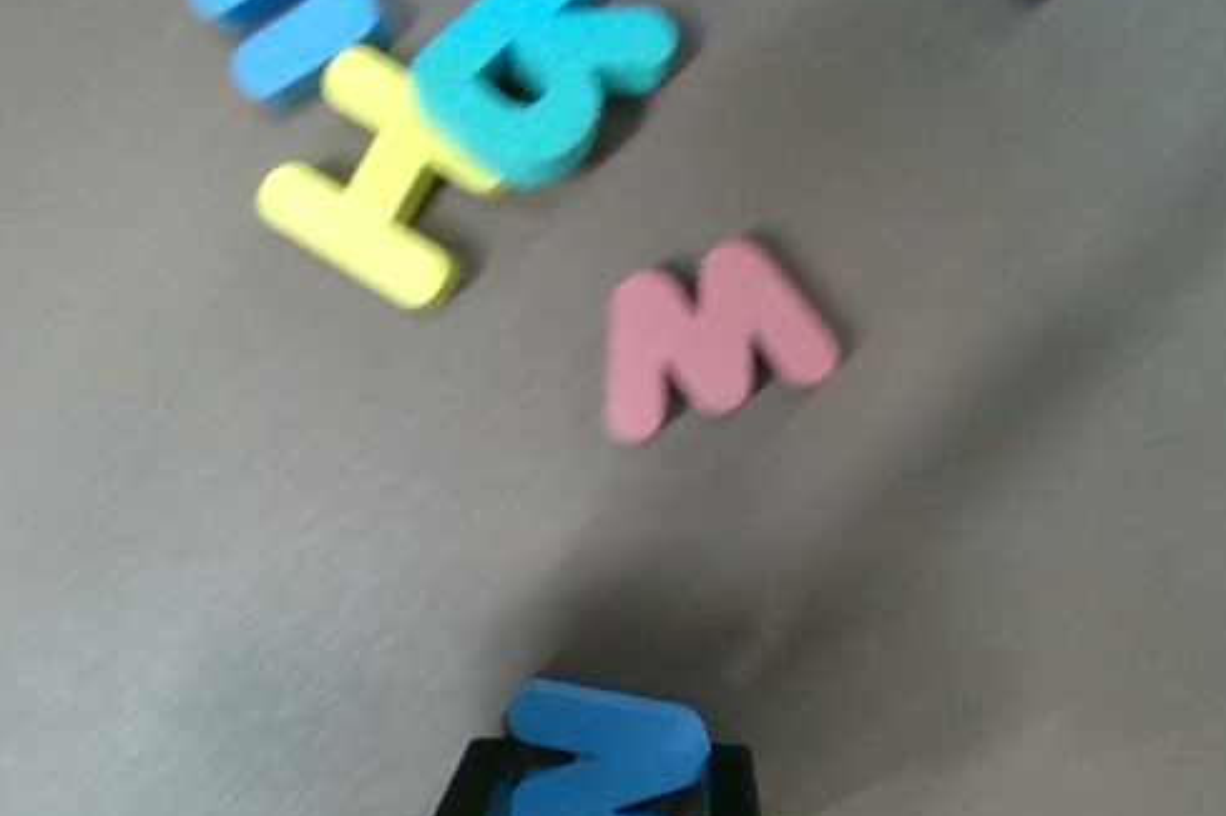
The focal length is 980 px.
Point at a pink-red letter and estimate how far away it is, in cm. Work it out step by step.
Location: (669, 337)
Endpoints: (609, 366), (808, 302)
Apparent size = √((808 − 609)² + (366 − 302)²) = 209 px
Real size ≈ 3.1 cm
Depth = focal length × real size ÷ apparent size = 980 × 3.1 ÷ 209 = 14.5 cm
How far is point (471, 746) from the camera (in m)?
0.157
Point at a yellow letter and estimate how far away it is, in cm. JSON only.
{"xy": [350, 224], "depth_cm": 14.7}
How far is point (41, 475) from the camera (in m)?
0.161
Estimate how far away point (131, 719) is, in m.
0.163
